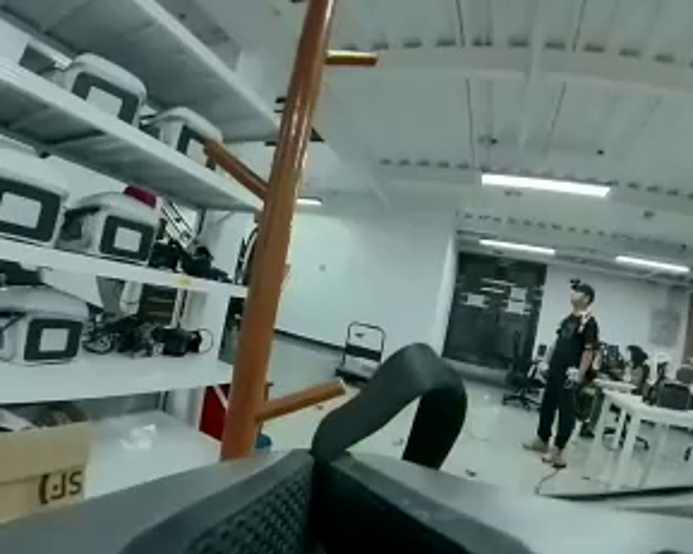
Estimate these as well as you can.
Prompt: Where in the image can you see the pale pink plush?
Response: not in the image

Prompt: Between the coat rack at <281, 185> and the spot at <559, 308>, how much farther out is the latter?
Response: 4.71 m

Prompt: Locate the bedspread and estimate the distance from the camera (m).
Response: bedspread not visible

